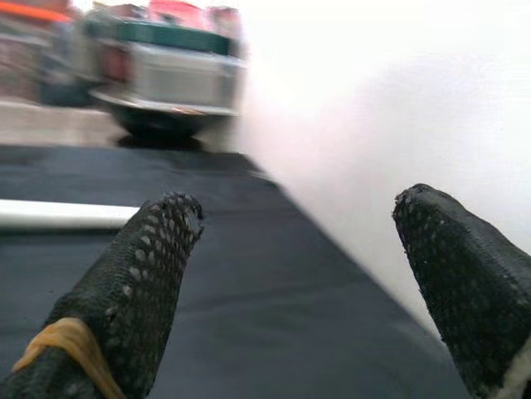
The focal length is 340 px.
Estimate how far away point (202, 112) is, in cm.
91.3
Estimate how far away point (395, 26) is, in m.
0.47
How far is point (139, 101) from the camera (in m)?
0.88
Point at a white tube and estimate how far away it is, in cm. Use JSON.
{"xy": [19, 215], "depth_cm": 41.7}
